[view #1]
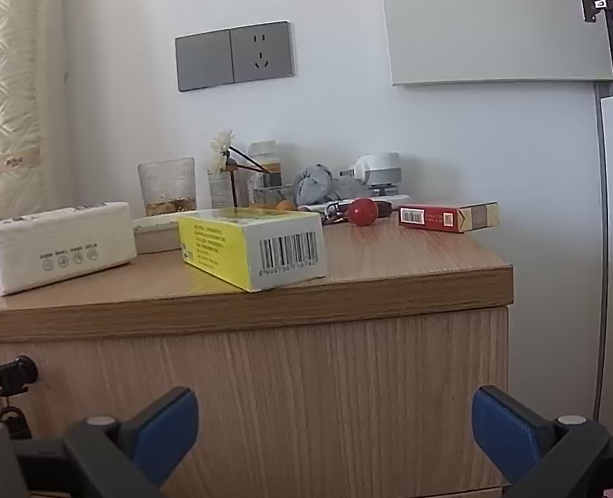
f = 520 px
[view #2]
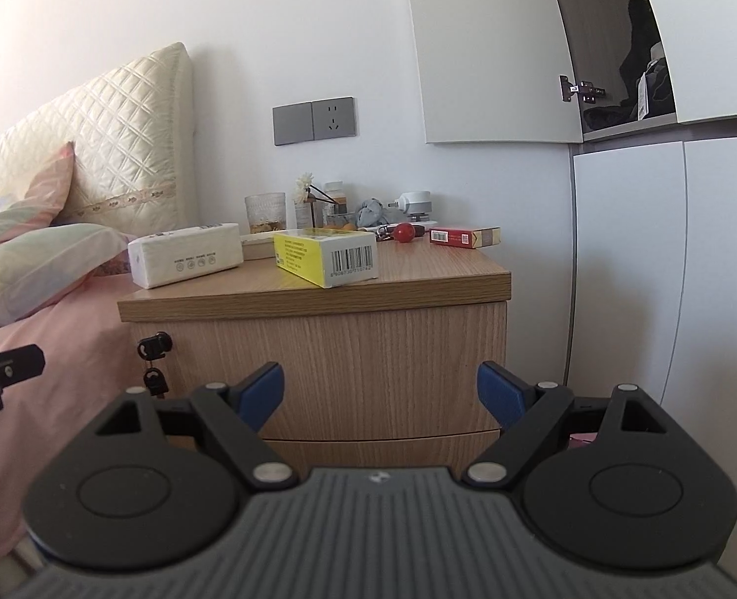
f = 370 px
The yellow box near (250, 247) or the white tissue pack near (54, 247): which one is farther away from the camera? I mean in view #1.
white tissue pack

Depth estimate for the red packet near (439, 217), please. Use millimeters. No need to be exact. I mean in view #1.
441

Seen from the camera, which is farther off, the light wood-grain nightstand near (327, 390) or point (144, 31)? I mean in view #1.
point (144, 31)

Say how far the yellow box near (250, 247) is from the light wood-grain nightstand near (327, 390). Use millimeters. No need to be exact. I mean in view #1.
107

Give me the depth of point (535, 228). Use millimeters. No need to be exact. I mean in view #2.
722

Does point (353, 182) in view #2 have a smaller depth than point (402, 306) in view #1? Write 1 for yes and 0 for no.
0

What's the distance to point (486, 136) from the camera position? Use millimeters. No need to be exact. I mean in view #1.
721

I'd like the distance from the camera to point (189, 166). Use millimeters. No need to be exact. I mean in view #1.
649

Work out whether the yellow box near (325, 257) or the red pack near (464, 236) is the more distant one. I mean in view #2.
red pack

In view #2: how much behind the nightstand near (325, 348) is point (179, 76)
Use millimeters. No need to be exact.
262

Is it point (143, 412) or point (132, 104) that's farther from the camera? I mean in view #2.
point (132, 104)

